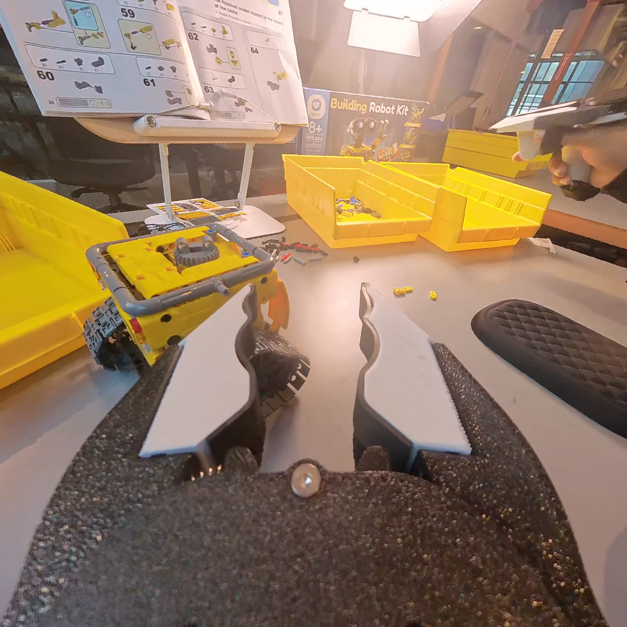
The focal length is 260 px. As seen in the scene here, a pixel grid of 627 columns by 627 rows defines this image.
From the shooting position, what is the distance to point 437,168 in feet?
2.235

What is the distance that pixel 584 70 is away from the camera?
167.81 inches

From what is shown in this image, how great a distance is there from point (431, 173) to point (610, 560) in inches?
29.42

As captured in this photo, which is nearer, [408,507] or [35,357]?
[408,507]

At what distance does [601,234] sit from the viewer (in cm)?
52.1

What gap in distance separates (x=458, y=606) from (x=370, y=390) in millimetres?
43

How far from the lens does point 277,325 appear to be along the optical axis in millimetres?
230

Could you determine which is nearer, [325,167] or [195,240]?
[195,240]

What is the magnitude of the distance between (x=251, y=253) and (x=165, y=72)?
12.36 inches

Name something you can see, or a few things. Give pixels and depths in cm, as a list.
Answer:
- booklet stand (203,129): 35.9 cm
- table (339,305): 34.2 cm
- tracked model (176,292): 14.2 cm
- large bin (40,271): 33.6 cm

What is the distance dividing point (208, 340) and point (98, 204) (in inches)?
96.99

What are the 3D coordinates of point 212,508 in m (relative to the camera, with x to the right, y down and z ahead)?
(-0.018, 0.036, 0.048)

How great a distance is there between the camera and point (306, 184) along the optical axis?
495 mm

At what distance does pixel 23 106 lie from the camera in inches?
58.47

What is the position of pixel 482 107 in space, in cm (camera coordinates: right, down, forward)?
(222.3, -271.0, 346.8)

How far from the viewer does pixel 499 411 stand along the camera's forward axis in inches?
2.77

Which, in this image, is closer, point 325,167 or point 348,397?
point 348,397

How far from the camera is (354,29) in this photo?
59.4 centimetres
